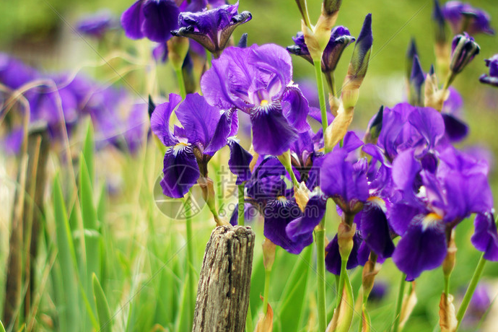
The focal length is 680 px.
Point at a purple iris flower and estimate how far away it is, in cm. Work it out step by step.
Position in the image: (439, 208)
Edge pixels: (413, 279), (459, 151)
Size in pixels = sqrt((459 - 413)^2 + (279 - 151)^2) = 136 px
True size: about 11.2 cm
Depth = focal length * true size / size in pixels = 680 * 11.2 / 136 = 56.0 cm
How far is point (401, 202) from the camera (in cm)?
55.8
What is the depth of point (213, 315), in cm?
62.0
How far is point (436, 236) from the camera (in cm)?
55.7
